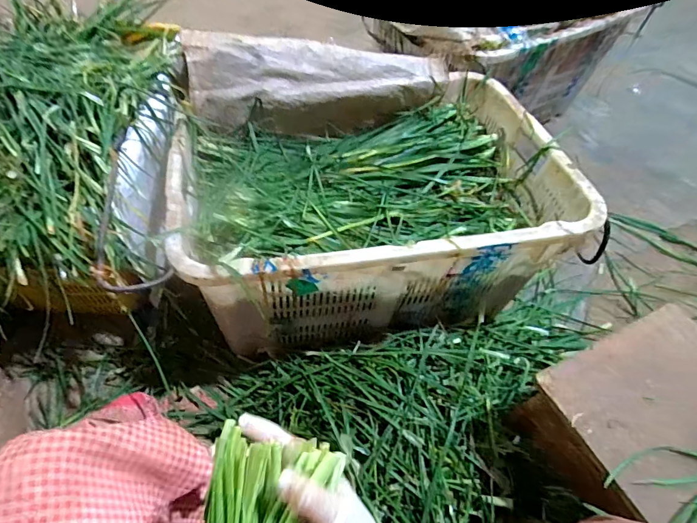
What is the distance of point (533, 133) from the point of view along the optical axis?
2.595ft

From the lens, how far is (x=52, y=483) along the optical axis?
0.320 m

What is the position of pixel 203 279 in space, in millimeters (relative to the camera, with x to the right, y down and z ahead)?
(-198, 24, 525)

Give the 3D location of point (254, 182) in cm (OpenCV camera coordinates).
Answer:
(-18.2, -15.1, 75.5)

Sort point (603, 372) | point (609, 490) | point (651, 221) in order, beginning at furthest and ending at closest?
1. point (651, 221)
2. point (603, 372)
3. point (609, 490)

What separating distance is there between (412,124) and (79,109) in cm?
65.2

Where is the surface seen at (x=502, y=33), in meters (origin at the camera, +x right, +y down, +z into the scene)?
(0.347, -0.524, 0.965)

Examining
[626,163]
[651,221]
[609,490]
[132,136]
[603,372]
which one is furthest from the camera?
[626,163]

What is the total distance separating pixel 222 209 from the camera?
685 millimetres

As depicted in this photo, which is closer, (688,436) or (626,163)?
(688,436)

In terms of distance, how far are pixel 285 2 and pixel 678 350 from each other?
1.847 metres

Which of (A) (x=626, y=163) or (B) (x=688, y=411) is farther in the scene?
(A) (x=626, y=163)

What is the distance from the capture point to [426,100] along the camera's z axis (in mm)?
898

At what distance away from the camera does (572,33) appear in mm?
1036

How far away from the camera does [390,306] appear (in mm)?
723

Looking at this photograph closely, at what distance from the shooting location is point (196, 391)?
0.753 metres

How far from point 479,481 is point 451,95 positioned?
0.760 meters

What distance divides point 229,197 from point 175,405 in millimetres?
392

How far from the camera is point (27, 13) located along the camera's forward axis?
2.963 ft

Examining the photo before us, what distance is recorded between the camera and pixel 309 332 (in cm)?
74.9

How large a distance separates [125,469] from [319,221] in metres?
0.461

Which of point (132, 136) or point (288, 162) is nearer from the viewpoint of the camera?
point (132, 136)

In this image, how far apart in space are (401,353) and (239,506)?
0.527 m
